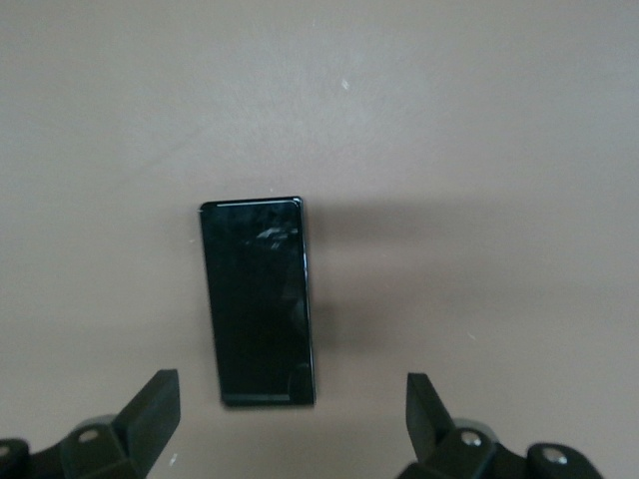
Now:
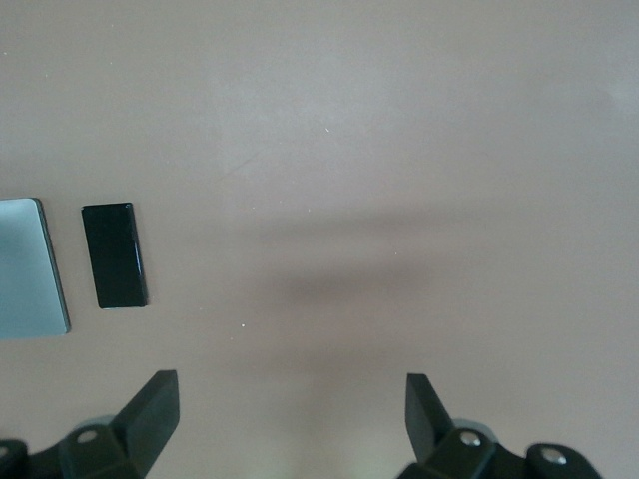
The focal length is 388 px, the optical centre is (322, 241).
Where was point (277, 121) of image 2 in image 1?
[239, 61]
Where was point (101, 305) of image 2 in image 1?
out of view
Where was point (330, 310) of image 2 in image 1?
[339, 442]
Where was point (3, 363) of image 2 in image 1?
out of view
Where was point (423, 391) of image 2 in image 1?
on the gripper
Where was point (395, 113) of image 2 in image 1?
[491, 52]
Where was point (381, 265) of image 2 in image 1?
[443, 362]
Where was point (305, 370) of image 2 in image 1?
out of view
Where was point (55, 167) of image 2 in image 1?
out of view
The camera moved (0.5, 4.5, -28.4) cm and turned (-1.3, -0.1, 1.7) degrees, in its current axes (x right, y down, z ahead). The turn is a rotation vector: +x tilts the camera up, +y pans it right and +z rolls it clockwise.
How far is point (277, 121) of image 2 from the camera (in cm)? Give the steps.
Match in image 1: (239, 61)
Lens distortion: small
Without the rotation = (239, 61) rotated by (1.3, 0.1, -1.7) degrees = (233, 53)
Shift in y = 53 - 121 = -68 px
Pixels from centre = 53 - 241 = -188 px
Depth = (focal length * move down - pixels from centre * move ahead) / shift = (388 * 4.5 - (-188) * (-28.4)) / (-68) = (1746 - 5339.2) / (-68) = -3593.2 / (-68) = 52.8 cm
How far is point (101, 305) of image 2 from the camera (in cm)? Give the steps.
Match in image 1: out of view, so can't triangulate
Depth by eye ~ 58.4 cm
